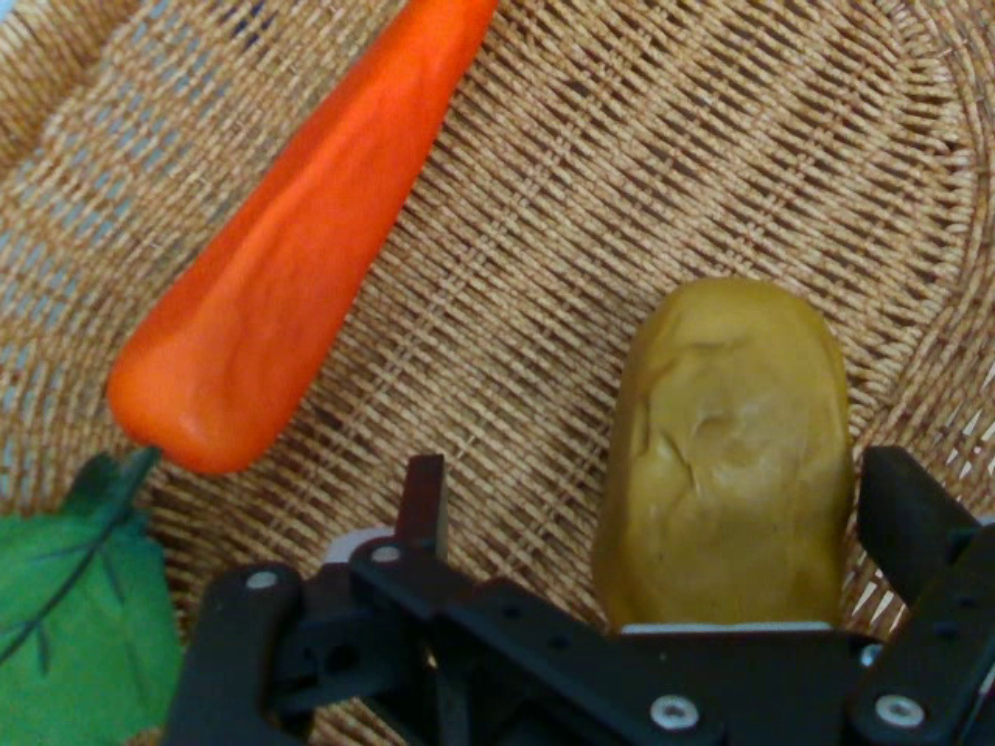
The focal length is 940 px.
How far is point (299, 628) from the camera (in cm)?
12.9
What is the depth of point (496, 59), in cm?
28.1
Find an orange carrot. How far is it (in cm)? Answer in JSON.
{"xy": [297, 250], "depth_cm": 23.1}
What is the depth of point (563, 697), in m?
0.10
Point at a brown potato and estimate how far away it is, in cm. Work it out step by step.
Location: (731, 451)
Edge pixels: (610, 447), (853, 468)
Size in pixels = √((853 − 610)² + (468 − 447)²) = 244 px
Physical size ≈ 5.0 cm
Distance from the camera = focal length × physical size / size in pixels = 940 × 5.0 / 244 = 19.3 cm
